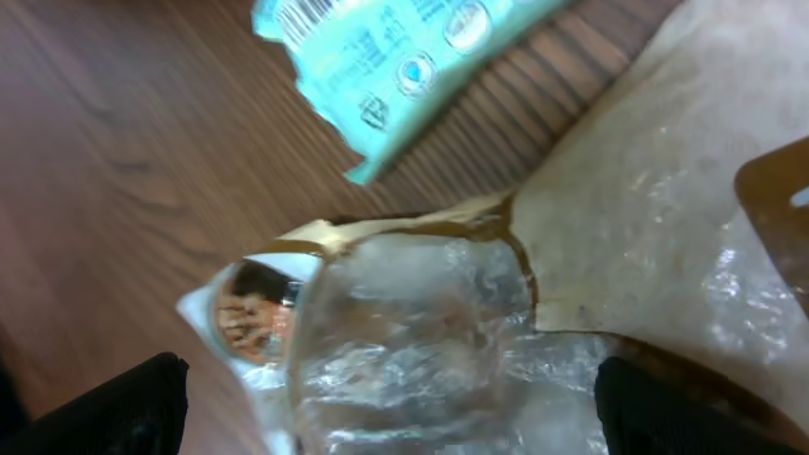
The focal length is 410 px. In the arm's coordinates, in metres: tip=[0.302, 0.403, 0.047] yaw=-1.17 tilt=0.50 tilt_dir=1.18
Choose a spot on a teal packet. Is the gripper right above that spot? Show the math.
Teal packet: pixel (386, 54)
Going straight down, the gripper lands at: (456, 311)
Offset right in the picture ≈ -0.018 m
Offset up in the picture ≈ 0.084 m
Picture right, in the arm's axes = (cos(yaw), sin(yaw)) = (cos(-1.17), sin(-1.17)) = (0.390, -0.921)
Picture up, in the arm's axes = (-sin(yaw), cos(yaw)) = (0.921, 0.390)
Move = offset right × picture right + offset up × picture up = -0.018 × (0.390, -0.921) + 0.084 × (0.921, 0.390) = (0.070, 0.049) m
Goal = tip + move = (0.302, 0.403) + (0.070, 0.049) = (0.372, 0.452) m
Length of the move = √(0.070² + 0.049²) = 0.085 m
Lined up (within 0.02 m)? 0.085 ≥ 0.02, so no
